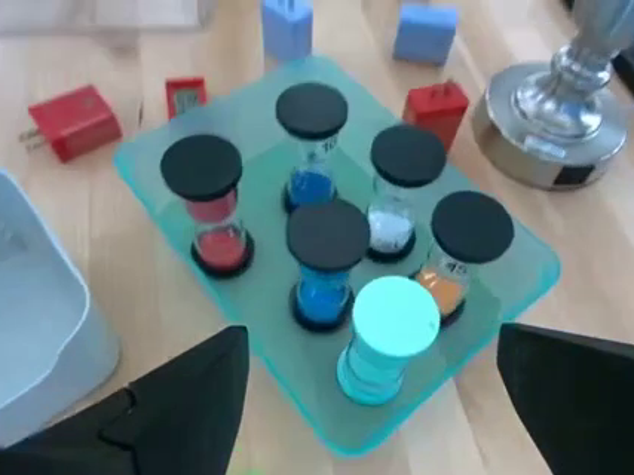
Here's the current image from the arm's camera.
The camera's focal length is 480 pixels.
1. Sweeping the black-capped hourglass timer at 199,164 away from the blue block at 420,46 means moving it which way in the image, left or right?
left
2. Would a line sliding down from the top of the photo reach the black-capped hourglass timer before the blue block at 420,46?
no
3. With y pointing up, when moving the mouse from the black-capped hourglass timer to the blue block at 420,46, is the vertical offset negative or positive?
positive
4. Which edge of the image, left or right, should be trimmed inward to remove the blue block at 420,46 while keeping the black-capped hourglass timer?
right
